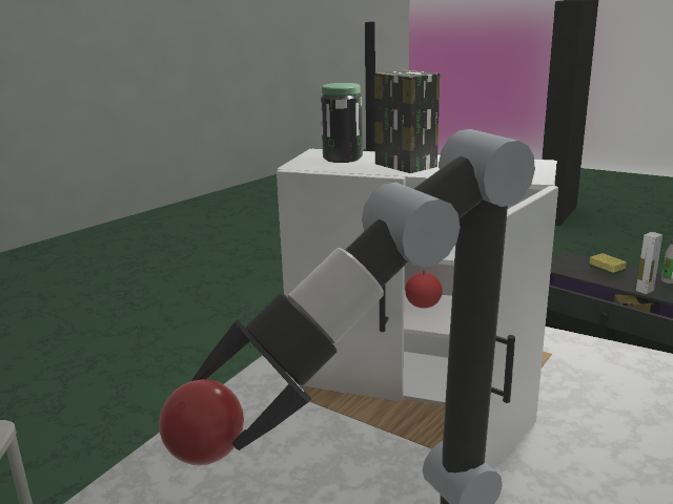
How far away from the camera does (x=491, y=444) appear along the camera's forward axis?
106.4 cm

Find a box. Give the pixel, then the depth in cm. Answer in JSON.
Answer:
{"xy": [406, 120], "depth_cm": 112.7}

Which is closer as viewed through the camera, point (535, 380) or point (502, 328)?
point (502, 328)

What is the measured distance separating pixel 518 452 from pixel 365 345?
327 millimetres

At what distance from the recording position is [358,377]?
129.5 centimetres

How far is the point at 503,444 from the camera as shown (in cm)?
110.5

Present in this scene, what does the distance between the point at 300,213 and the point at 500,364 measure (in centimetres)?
43.8

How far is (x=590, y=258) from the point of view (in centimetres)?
235.5

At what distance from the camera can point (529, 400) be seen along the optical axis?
1160 millimetres

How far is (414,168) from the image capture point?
115.5 centimetres

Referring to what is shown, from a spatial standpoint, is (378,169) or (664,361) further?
(664,361)

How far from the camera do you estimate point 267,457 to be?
1149mm

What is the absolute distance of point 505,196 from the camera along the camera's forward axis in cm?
70.0

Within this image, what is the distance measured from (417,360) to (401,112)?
545mm

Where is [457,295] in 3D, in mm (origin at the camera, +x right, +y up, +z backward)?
(138, -50, -763)

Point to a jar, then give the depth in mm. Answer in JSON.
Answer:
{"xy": [342, 122], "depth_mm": 1204}

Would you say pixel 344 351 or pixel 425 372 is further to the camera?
pixel 425 372

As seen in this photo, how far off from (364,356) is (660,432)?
539 mm

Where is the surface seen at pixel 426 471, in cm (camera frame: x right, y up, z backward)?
(11.7, -28.6, -87.4)
